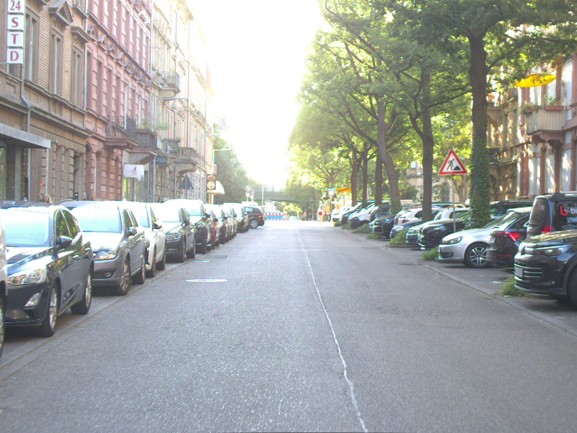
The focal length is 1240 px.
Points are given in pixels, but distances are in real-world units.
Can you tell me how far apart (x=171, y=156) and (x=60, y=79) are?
29.0 metres

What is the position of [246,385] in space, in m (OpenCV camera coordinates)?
(-0.35, 1.37, 10.13)

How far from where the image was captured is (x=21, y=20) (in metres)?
33.7

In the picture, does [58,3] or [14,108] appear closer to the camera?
[14,108]

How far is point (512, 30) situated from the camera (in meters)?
33.8

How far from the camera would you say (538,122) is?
56099 millimetres

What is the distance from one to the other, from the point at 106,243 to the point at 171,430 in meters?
11.3

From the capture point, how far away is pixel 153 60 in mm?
65918

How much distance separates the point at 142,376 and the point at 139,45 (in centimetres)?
5114

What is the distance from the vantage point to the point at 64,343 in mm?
13225

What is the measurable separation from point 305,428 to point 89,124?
127ft

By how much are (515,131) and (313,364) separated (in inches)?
2357

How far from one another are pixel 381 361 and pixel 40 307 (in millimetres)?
3856

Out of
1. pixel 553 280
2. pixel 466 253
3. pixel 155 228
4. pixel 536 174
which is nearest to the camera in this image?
pixel 553 280

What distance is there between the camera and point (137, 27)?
59979 millimetres

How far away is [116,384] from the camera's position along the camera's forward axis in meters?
10.2

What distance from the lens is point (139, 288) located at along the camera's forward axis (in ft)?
68.2

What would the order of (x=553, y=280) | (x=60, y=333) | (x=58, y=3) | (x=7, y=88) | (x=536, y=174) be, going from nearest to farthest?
(x=60, y=333) → (x=553, y=280) → (x=7, y=88) → (x=58, y=3) → (x=536, y=174)

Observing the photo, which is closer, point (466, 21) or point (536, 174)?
point (466, 21)

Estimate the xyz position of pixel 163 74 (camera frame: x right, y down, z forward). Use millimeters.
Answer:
(-7093, -8037, 70275)

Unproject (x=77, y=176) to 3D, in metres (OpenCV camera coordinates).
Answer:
(-7.51, -1.43, 44.09)

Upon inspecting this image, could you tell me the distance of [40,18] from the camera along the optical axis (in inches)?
1492

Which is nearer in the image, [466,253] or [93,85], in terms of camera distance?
[466,253]
